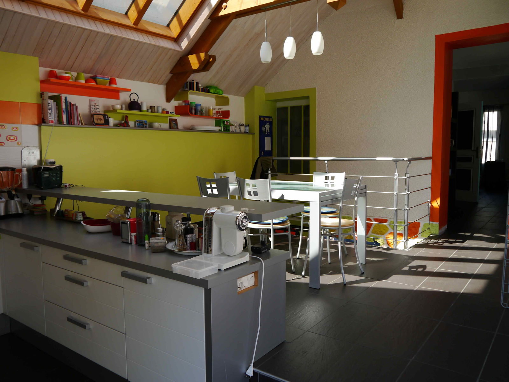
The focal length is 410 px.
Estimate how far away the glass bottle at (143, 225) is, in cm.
244.1
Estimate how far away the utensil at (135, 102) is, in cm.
479.5
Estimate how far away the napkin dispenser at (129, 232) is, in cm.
254.7
